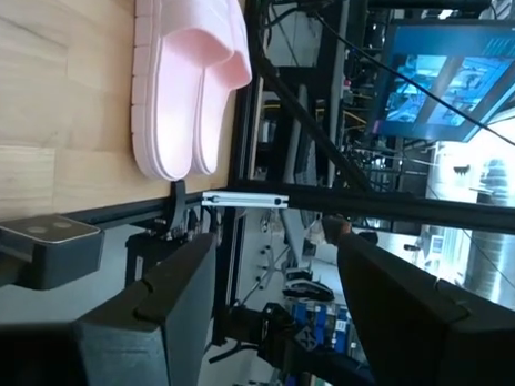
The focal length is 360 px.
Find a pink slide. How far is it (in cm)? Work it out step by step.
Position in the image: (226, 75)
Endpoints: (201, 172), (243, 19)
Apparent size = sqrt((243 - 201)**2 + (172 - 19)**2) = 159 px
Real size ~ 18.8 cm
Depth = focal length * real size / apparent size = 360 * 18.8 / 159 = 42.6 cm
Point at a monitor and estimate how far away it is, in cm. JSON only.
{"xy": [473, 59], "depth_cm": 97.4}
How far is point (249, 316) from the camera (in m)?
0.641
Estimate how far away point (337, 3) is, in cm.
98.0
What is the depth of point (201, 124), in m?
0.391
